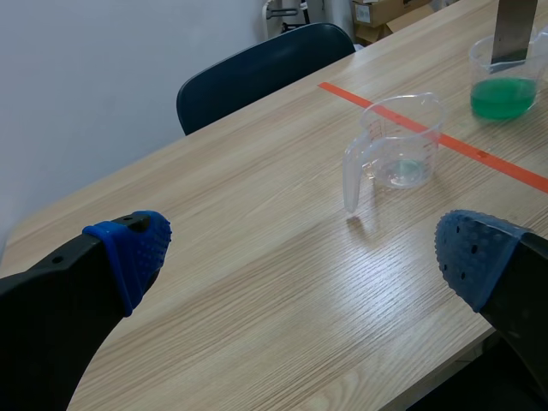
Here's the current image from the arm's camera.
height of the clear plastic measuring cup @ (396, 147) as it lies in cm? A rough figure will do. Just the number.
8
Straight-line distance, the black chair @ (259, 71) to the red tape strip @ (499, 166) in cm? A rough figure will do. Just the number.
53
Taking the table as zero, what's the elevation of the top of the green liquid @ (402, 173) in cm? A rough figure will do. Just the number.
5
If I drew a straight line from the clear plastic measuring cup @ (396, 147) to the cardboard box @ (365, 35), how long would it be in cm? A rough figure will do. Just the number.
222
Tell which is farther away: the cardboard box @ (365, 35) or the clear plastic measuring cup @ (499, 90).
cardboard box
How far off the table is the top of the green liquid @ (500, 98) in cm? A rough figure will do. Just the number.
6
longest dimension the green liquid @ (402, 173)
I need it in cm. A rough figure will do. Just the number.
6
